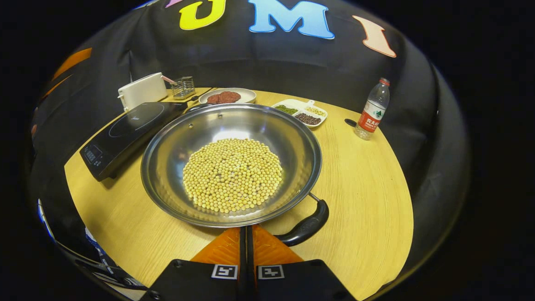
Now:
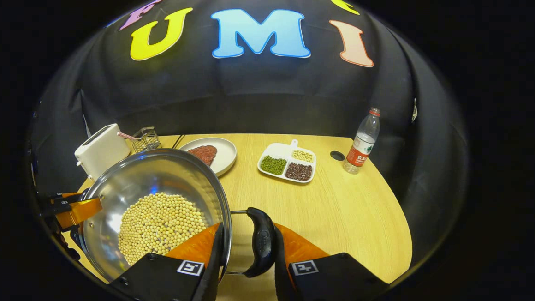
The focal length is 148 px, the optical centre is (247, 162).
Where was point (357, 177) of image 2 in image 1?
[367, 143]
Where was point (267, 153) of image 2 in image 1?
[282, 103]
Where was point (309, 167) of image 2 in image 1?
[318, 119]
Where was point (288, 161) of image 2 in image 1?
[299, 111]
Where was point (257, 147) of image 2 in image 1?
[276, 100]
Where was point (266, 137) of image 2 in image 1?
[287, 96]
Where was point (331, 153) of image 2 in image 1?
[346, 120]
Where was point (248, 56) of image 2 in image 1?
[279, 33]
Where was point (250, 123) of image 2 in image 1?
[276, 85]
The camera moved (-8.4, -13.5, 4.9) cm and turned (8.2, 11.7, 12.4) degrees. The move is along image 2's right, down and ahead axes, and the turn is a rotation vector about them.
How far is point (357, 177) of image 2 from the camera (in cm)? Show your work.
In image 1: (367, 143)
Lens distortion: too large to triangulate
Estimated depth ≈ 36.5 cm
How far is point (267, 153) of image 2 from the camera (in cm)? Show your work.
In image 1: (282, 103)
Lens distortion: too large to triangulate
Estimated depth ≈ 45.6 cm
